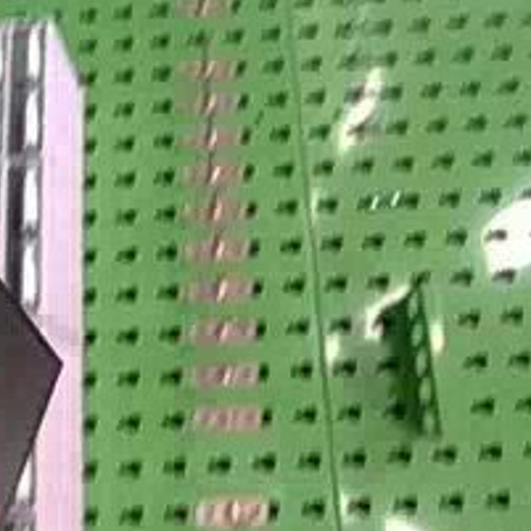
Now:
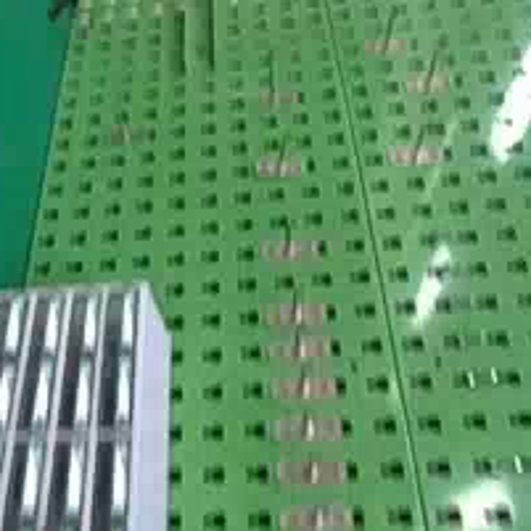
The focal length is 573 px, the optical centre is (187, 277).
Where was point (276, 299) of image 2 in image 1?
[188, 56]
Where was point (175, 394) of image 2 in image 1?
[89, 147]
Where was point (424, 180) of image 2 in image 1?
out of view
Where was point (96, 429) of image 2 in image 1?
[6, 156]
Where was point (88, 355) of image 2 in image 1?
out of view
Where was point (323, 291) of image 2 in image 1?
[235, 48]
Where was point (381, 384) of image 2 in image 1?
[284, 132]
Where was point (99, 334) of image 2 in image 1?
[5, 68]
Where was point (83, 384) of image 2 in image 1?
out of view
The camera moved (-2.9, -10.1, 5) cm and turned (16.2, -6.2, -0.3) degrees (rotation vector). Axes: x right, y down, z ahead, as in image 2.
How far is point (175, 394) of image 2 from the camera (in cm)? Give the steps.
Match in image 1: (89, 147)
Lens distortion: small
With the camera's turn undone = (89, 147) rotated by (-16.2, 6.2, 0.3) degrees = (154, 312)
Shift in y = 312 - 394 = -82 px
Pixels from centre = 312 - 277 = 35 px
Depth = (focal length * move down - pixels from centre * move ahead) / shift = (573 * (-10.1) - 35 * 5) / (-82) = (-5787.3 - 175) / (-82) = -5962.3 / (-82) = 72.7 cm
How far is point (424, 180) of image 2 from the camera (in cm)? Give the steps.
Match in image 1: out of view, so can't triangulate
Depth by eye ≈ 81.6 cm
